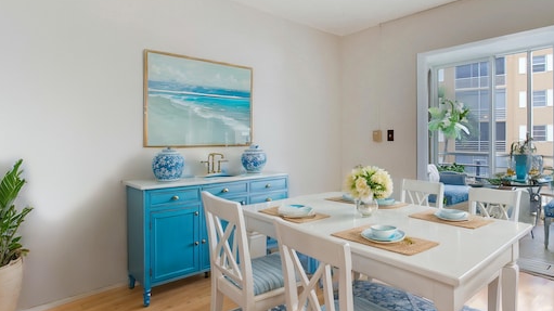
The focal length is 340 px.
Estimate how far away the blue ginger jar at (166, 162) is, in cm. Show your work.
Opposite edges: (151, 164), (184, 164)
Actual size ≈ 25.9 cm
Size in pixels = 184 - 151 = 33 px
Depth = focal length * actual size / size in pixels = 340 * 25.9 / 33 = 266.8 cm
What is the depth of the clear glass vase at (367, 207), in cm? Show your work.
Opposite edges: (356, 207), (378, 207)
Actual size ≈ 13.6 cm
Size in pixels = 378 - 356 = 22 px
Depth = focal length * actual size / size in pixels = 340 * 13.6 / 22 = 210.2 cm
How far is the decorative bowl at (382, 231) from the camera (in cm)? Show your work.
Opposite edges: (370, 230), (397, 231)
Actual size ≈ 12.6 cm
Size in pixels = sqrt((397 - 370)^2 + (231 - 230)^2) = 27 px
Depth = focal length * actual size / size in pixels = 340 * 12.6 / 27 = 158.7 cm
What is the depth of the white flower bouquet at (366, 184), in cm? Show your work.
Opposite edges: (344, 182), (393, 182)
Actual size ≈ 28.0 cm
Size in pixels = 393 - 344 = 49 px
Depth = focal length * actual size / size in pixels = 340 * 28.0 / 49 = 194.3 cm
